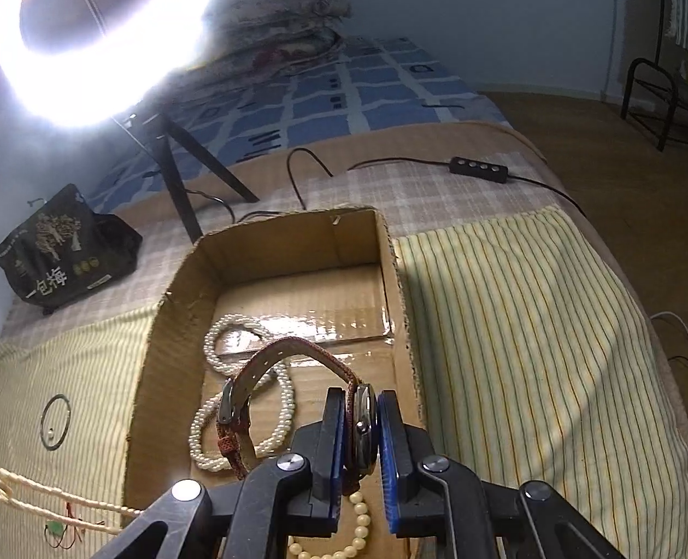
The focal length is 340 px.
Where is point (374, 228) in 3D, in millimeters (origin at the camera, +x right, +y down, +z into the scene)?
(24, -41, 269)

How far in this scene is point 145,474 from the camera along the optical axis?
0.164 meters

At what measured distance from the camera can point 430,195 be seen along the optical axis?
0.356 metres

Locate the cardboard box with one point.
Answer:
(391, 281)

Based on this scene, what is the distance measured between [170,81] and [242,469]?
1.158 metres

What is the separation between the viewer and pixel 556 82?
1298 millimetres

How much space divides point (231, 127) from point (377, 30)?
3.228 ft

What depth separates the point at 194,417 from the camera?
0.749 ft

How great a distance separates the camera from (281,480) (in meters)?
0.069

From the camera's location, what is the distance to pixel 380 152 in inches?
17.16

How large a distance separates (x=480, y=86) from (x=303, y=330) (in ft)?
5.471

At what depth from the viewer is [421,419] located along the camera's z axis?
14.7 cm

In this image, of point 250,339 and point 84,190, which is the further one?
point 84,190

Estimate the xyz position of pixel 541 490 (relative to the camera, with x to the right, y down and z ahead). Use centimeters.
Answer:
(4.8, 5.0, 5.9)

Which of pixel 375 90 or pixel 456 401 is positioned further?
pixel 375 90

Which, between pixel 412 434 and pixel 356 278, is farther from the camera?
pixel 356 278

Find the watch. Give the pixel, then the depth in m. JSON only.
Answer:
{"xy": [362, 424], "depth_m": 0.100}

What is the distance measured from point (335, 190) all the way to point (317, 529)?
36.9cm

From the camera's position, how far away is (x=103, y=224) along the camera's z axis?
0.342m
